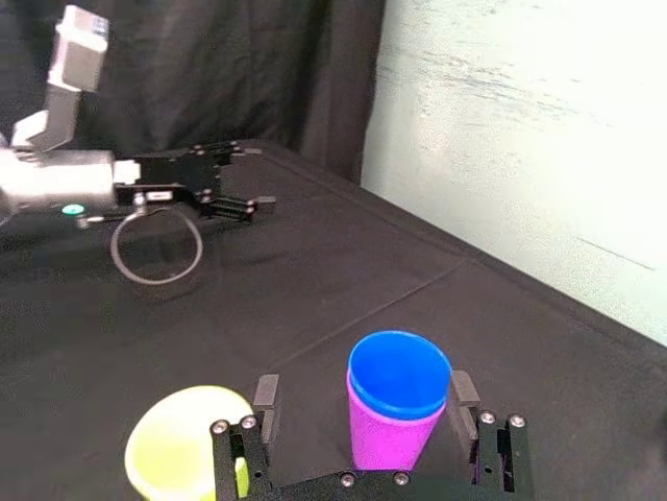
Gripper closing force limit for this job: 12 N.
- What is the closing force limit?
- The gripper closing force limit is 12 N.
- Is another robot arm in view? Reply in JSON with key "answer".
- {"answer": "yes"}
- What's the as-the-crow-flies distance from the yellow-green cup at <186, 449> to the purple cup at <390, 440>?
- ~11.8 centimeters
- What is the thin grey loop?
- A cable
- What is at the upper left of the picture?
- A robot arm with a gripper
